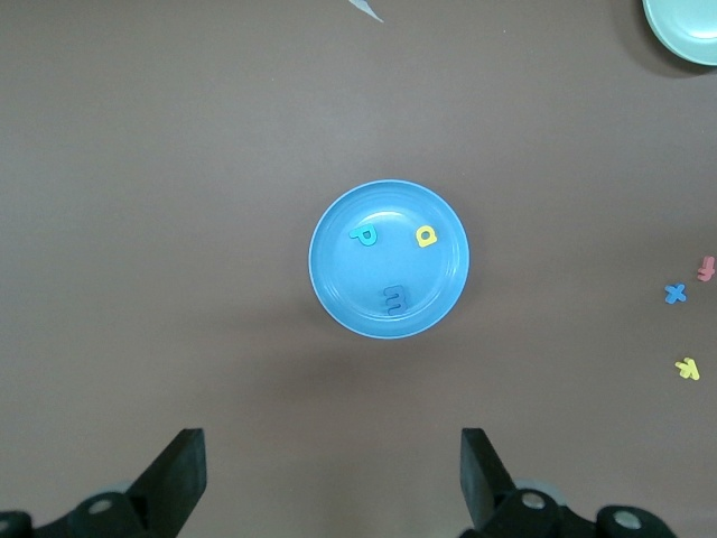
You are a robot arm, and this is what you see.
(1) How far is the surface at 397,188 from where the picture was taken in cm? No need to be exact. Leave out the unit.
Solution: 53
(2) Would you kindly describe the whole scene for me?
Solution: A round blue plate sits near the middle of a plain grey-brown surface, with a teal, a yellow and a blue letter-shaped piece on it. Off to the right lie three more small pieces in pink, blue and yellow, and part of a pale turquoise dish shows in the top right corner. Two dark gripper fingers reach in from the bottom edge, and a bit of something pale and pointed is visible at the top.
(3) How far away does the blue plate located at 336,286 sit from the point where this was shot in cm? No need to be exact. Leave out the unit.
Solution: 55
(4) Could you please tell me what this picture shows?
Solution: It shows a blue plate holding three small letter-shaped pieces on a grey-brown surface, with a few more small colourful pieces to the right and dark gripper fingers at the bottom.
